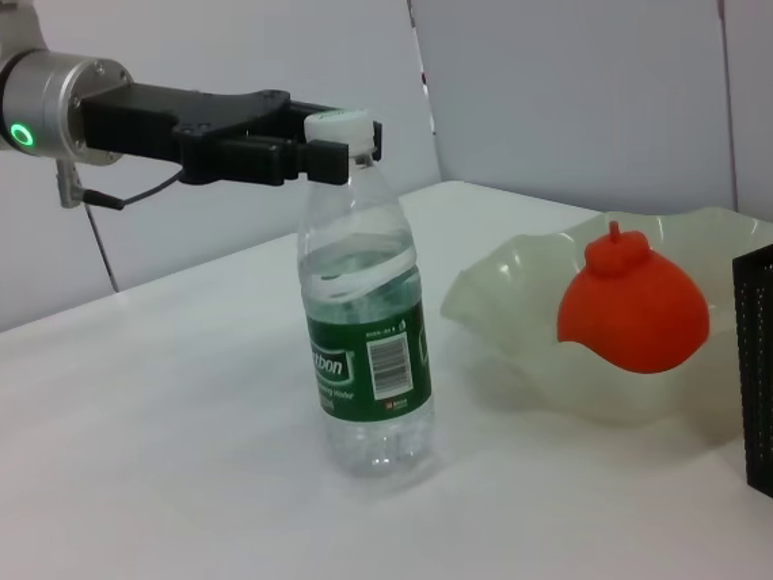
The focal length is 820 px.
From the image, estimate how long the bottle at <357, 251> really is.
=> About 18.3 centimetres, I think.
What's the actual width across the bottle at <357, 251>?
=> About 5.9 centimetres across.
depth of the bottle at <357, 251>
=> Roughly 39.2 centimetres.
